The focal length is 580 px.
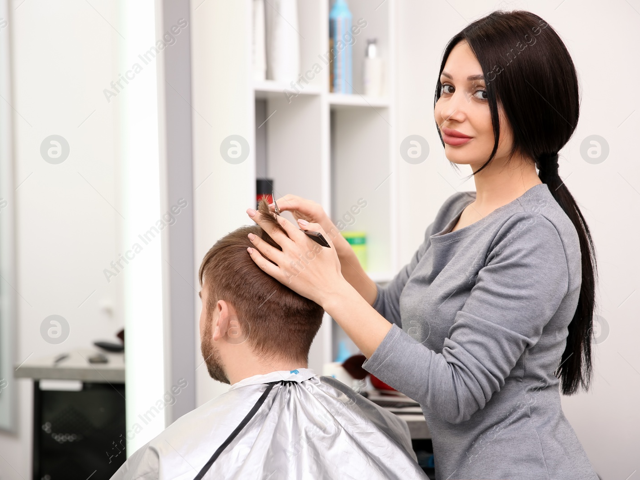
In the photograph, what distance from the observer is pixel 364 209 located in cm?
235

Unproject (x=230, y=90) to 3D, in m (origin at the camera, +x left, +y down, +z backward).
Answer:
(0.29, -0.49, -1.92)

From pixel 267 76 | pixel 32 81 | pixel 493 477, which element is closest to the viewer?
pixel 493 477

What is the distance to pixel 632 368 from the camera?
64.7 inches

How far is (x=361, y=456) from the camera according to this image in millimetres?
1140

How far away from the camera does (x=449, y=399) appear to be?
1.02 m

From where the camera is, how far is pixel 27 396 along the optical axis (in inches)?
62.0

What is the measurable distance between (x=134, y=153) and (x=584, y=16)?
4.67ft

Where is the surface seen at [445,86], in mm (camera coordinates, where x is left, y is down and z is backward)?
(-271, -330, -1245)

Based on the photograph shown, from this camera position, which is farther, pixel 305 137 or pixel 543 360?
pixel 305 137

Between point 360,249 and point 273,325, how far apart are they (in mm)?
1080

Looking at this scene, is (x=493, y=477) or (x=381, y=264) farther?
(x=381, y=264)

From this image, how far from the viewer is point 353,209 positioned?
7.85ft

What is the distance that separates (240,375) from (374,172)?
1.25 m

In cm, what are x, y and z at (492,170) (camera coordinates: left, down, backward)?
(-36, -14, -119)

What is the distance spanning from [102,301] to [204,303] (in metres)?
0.57

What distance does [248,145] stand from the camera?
1873 mm

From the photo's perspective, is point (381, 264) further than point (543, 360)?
Yes

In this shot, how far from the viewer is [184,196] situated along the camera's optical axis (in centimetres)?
204

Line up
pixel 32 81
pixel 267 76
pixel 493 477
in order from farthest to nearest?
pixel 267 76 > pixel 32 81 > pixel 493 477

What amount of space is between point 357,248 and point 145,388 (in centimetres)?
93

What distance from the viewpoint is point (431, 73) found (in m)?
2.18

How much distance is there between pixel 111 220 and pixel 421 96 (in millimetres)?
1227
